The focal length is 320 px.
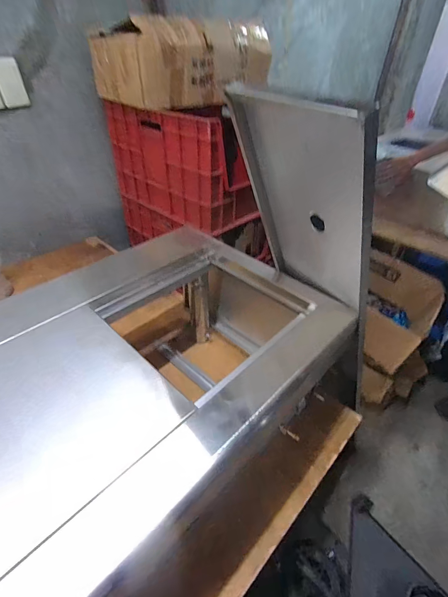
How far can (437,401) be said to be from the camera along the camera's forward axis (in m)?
1.650

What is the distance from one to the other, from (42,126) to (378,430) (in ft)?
5.961

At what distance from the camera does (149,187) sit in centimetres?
112.9

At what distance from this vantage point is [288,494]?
2.028ft

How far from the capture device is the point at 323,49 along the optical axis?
5.984ft

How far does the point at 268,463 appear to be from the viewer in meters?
0.633

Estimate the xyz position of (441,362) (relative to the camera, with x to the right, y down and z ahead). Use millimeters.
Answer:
(1176, 346, 1707)

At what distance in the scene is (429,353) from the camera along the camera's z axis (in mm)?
1748

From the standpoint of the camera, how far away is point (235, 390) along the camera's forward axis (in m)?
0.670

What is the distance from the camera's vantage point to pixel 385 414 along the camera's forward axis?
58.20 inches

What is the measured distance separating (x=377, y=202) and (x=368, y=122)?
5.323 feet

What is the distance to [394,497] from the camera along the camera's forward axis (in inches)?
52.44

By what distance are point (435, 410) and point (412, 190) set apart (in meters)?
1.128

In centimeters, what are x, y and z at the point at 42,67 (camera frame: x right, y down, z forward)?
(-56.0, -71.6, 97.9)

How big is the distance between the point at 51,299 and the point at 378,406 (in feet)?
4.763

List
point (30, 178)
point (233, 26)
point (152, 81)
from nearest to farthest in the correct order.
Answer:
point (152, 81) < point (233, 26) < point (30, 178)

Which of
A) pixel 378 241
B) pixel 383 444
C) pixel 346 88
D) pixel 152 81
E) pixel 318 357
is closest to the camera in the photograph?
pixel 318 357

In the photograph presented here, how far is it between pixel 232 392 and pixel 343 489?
102.3cm

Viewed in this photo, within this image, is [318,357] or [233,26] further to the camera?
[233,26]

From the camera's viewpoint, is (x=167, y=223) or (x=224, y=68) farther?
(x=167, y=223)

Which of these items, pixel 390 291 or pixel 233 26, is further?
pixel 390 291

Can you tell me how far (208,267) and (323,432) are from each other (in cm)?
44.9

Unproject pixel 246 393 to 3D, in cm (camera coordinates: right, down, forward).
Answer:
(4.8, 20.0, 66.7)
